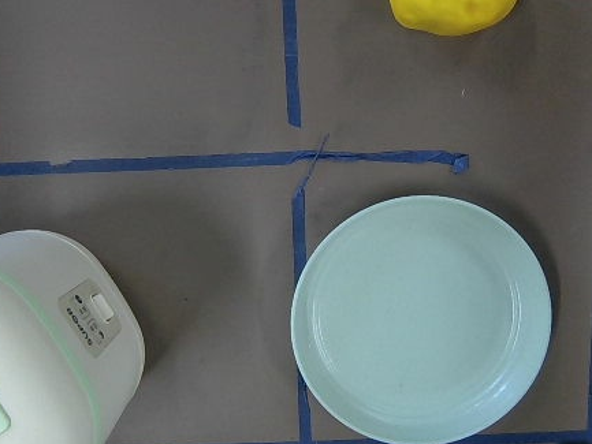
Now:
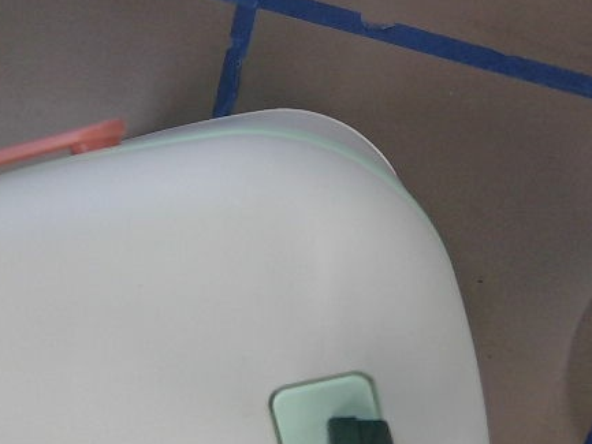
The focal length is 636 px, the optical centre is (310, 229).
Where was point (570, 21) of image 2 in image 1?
[171, 127]
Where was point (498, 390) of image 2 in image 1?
[227, 366]
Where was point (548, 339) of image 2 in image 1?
[244, 322]
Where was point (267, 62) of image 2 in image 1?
[4, 206]
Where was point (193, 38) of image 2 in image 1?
out of view
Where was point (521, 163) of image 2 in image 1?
[179, 218]
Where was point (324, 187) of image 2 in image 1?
out of view
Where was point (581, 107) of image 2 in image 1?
[200, 174]
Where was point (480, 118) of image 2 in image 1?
[143, 199]
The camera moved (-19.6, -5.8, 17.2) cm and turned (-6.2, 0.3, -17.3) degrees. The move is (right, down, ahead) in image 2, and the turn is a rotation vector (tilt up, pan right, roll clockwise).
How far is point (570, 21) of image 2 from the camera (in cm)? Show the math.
Same point in image 1: (171, 127)
Lens distortion: small
Without the rotation = (171, 127) rotated by (6.2, -0.3, 17.3) degrees = (212, 17)
Shift in x = 212 - 570 = -358 px
Pixels from centre = 212 - 310 = -98 px
Depth = (focal length * move right - pixels from centre * move ahead) / shift = (636 * (-19.6) - (-98) * 17.2) / (-358) = (-12465.6 - (-1685.6)) / (-358) = -10780 / (-358) = 30.1 cm
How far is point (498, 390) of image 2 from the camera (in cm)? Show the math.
Same point in image 1: (227, 366)
Lens distortion: small
Without the rotation = (227, 366) rotated by (6.2, -0.3, 17.3) degrees = (199, 266)
Shift in x = 199 - 498 = -299 px
Pixels from centre = 199 - 310 = -111 px
Depth = (focal length * move right - pixels from centre * move ahead) / shift = (636 * (-19.6) - (-111) * 17.2) / (-299) = (-12465.6 - (-1909.2)) / (-299) = -10556.4 / (-299) = 35.3 cm
